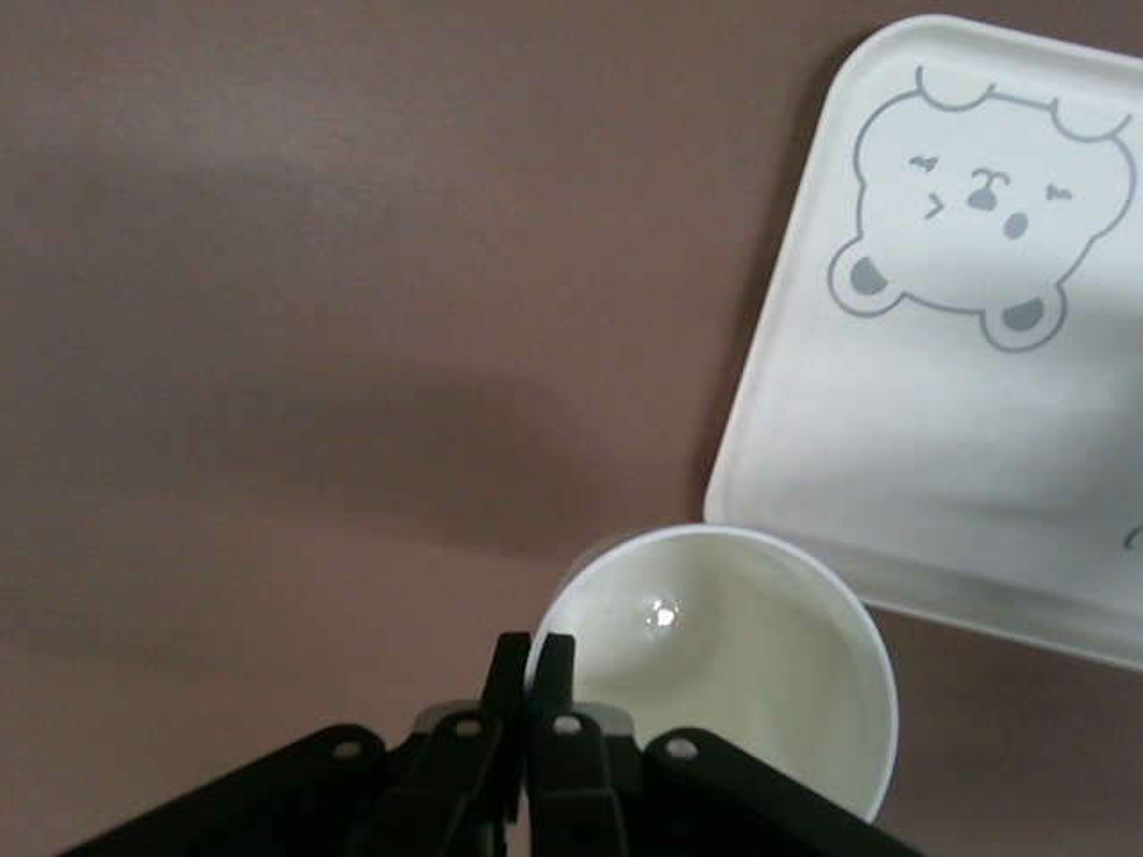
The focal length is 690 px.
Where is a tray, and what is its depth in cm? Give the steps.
Position in the image: (934, 429)
Opposite edges: (916, 614), (1051, 41)
Span in the image = √((1051 − 916)² + (614 − 41)²) = 589 px
True span ≈ 22.7 cm
Distance = focal length × true span ÷ span in the image = 690 × 22.7 ÷ 589 = 26.6 cm
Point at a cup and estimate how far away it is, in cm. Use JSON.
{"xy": [708, 625], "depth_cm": 21.3}
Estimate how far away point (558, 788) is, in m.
0.095
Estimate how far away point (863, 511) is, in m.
0.295
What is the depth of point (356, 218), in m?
0.282
